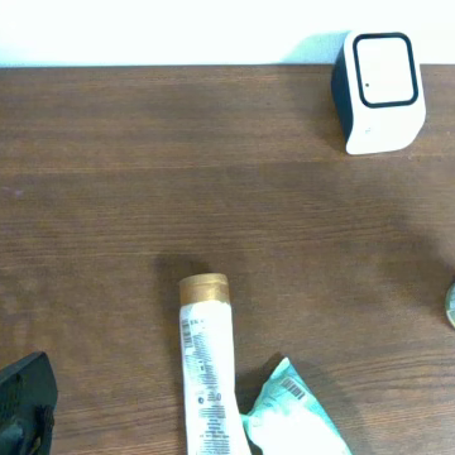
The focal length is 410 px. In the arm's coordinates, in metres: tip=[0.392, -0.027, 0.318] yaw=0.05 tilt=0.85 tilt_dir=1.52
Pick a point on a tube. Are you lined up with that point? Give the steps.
Tube: pixel (215, 434)
Spot straight below the gripper: (222, 388)
Gap right in the image ≈ -0.004 m
Gap up in the image ≈ -0.037 m
Image right, in the arm's axes = (cos(yaw), sin(yaw)) = (cos(0.05), sin(0.05)) = (0.999, 0.050)
Image up, in the arm's axes = (-sin(yaw), cos(yaw)) = (-0.050, 0.999)
Move = gap right × image right + gap up × image up = -0.004 × (0.999, 0.050) + (-0.037) × (-0.050, 0.999) = (-0.002, -0.037) m
Goal = tip + move = (0.392, -0.027) + (-0.002, -0.037) = (0.390, -0.064) m
Length of the move = √((-0.002)² + (-0.037)²) = 0.037 m
Lined up (within 0.02 m)? 0.037 ≥ 0.02, so no
